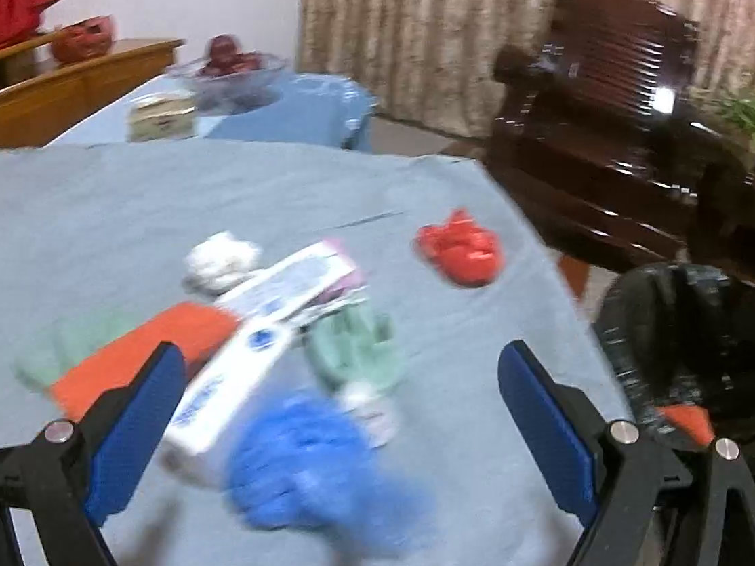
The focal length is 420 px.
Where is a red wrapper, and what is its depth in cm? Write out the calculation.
Pixel: (459, 247)
Endpoints: (441, 275), (480, 225)
Apparent span = √((480 - 441)² + (275 - 225)²) = 63 px
Actual span ≈ 6.0 cm
Depth = focal length × actual span / apparent span = 420 × 6.0 / 63 = 40.0 cm
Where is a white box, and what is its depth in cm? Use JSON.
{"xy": [238, 382], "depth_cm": 21.8}
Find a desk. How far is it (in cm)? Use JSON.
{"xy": [81, 211], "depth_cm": 45.9}
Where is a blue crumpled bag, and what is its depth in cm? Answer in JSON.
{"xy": [320, 476], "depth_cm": 18.1}
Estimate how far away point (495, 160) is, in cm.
135.4
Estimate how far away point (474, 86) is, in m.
2.09
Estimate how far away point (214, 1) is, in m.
1.87
